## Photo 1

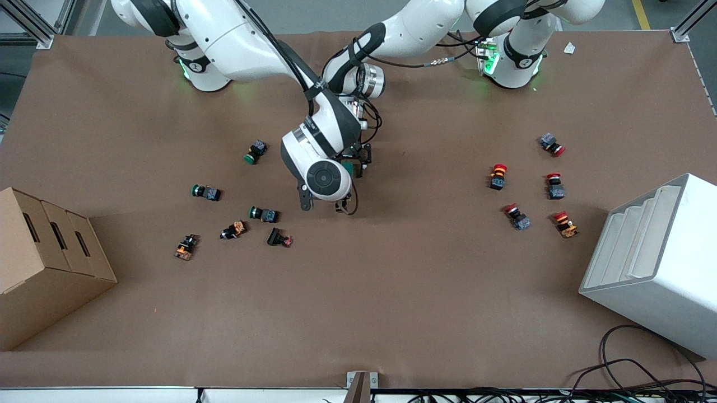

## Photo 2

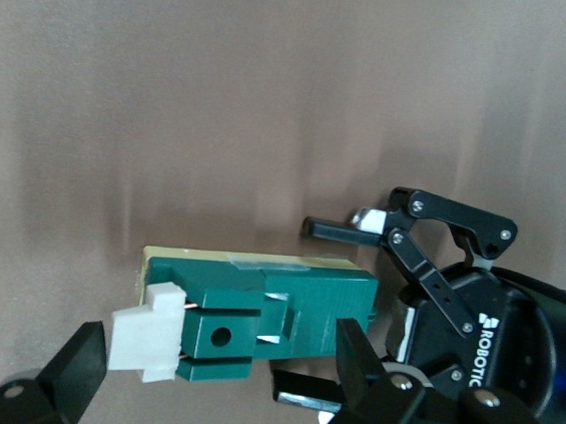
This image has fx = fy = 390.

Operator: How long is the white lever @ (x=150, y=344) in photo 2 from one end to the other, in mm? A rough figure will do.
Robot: 38
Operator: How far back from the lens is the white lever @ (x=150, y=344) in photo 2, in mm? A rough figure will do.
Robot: 149
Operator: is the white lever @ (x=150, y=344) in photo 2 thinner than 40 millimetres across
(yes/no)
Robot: yes
